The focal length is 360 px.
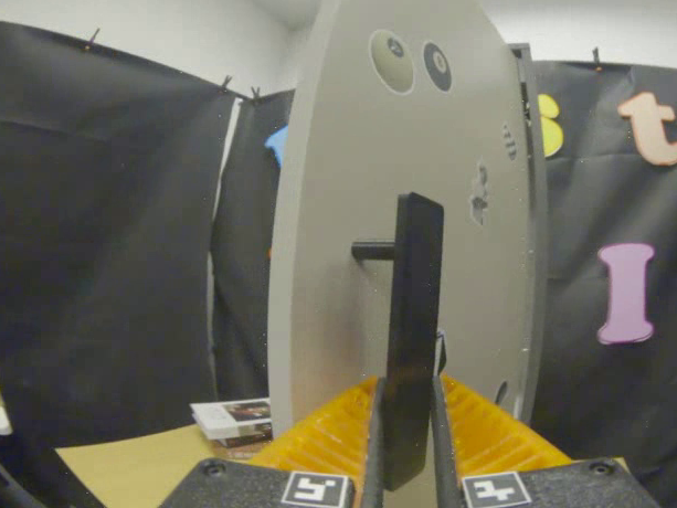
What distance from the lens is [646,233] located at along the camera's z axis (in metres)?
0.648

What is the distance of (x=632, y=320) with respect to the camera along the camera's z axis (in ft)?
2.149

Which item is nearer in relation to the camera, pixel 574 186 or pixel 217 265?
pixel 574 186

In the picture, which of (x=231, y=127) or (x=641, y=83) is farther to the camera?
(x=231, y=127)

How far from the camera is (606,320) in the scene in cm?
70.2

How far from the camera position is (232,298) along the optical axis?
124.4 cm

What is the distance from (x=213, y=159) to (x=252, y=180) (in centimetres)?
22.2

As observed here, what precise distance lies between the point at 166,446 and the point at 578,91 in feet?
5.420

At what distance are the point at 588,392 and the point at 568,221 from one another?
549 mm

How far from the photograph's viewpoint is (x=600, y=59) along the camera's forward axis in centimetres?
76.8

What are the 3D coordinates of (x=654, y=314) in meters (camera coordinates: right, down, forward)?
(0.780, 0.194, 0.619)

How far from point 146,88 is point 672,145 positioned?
174.9 cm

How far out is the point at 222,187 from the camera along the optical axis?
4.408ft

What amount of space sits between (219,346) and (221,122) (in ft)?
3.360

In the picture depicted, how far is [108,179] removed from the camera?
991 mm

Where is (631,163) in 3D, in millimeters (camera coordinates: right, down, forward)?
(763, -272, 675)

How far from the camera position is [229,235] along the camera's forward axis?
4.207ft

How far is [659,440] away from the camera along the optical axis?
53.3 cm

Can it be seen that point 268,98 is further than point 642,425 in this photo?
Yes

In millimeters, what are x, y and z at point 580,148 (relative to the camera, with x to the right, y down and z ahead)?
(652, -334, 770)

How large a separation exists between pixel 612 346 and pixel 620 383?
0.132m
